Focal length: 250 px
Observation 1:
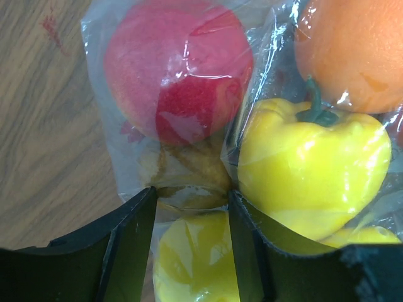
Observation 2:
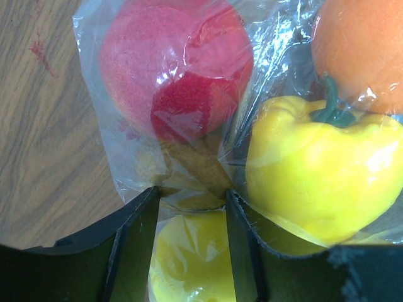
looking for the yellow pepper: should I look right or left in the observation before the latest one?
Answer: right
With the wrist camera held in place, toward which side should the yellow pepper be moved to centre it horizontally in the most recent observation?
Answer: left
